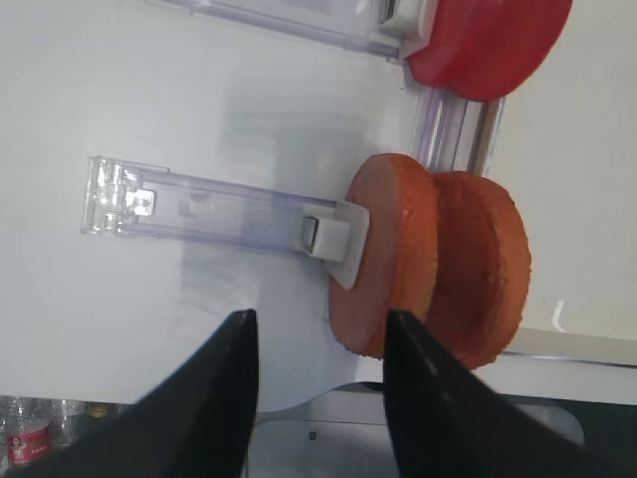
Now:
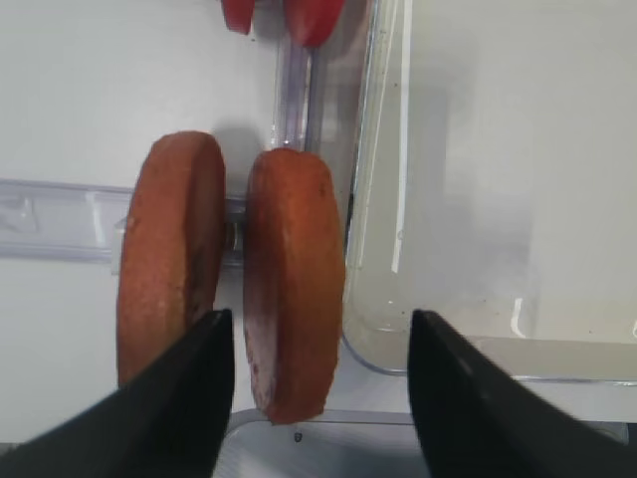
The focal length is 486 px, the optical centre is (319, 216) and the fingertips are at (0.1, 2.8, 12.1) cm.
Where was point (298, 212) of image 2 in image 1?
[499, 215]
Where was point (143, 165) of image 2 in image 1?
[396, 174]
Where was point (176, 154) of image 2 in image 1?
[415, 168]
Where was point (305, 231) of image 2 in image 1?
[507, 228]
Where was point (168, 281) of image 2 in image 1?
[432, 254]
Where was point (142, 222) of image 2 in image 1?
[413, 213]
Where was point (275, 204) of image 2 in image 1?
[475, 208]
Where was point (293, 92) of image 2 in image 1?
[426, 130]
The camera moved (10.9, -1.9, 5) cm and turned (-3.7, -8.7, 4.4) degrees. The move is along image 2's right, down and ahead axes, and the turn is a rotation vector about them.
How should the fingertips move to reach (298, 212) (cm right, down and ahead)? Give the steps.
In image 1: (499, 215)
Lens distortion: small
Corrected for the turn = (499, 215) rotated by (3.7, 8.7, -4.4) degrees = (587, 164)
Shift in x = 587 - 298 = 289 px
Pixels from centre = 587 - 319 = 268 px
Depth = (focal length * move right - pixels from centre * move ahead) / shift = (486 * 10.9 - 268 * 5) / 289 = (5297.4 - 1340) / 289 = 3957.4 / 289 = 13.7 cm
Right of the camera = (x - centre x) * depth / focal length = (298 - 319) * 13.7 / 486 = -0.6 cm
Down from the camera = (y - centre y) * depth / focal length = (212 - 216) * 13.7 / 486 = -0.1 cm
From the fingertips = (right, down, depth) - fingertips = (-0.6, -0.1, 13.7) - (0.1, 2.8, 12.1) = (-0.7, -2.9, 1.6) cm
If I closed now, would that point be between the fingertips? no
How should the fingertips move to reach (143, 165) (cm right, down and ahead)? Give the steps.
In image 1: (396, 174)
Lens distortion: small
Corrected for the turn = (396, 174) rotated by (3.7, 8.7, -4.4) degrees = (470, 131)
Shift in x = 470 - 143 = 327 px
Pixels from centre = 470 - 319 = 151 px
Depth = (focal length * move right - pixels from centre * move ahead) / shift = (486 * 10.9 - 151 * 5) / 327 = (5297.4 - 755) / 327 = 4542.4 / 327 = 13.9 cm
Right of the camera = (x - centre x) * depth / focal length = (143 - 319) * 13.9 / 486 = -5.0 cm
Down from the camera = (y - centre y) * depth / focal length = (165 - 216) * 13.9 / 486 = -1.5 cm
From the fingertips = (right, down, depth) - fingertips = (-5.0, -1.5, 13.9) - (0.1, 2.8, 12.1) = (-5.1, -4.3, 1.8) cm
If I closed now, would that point be between the fingertips? no
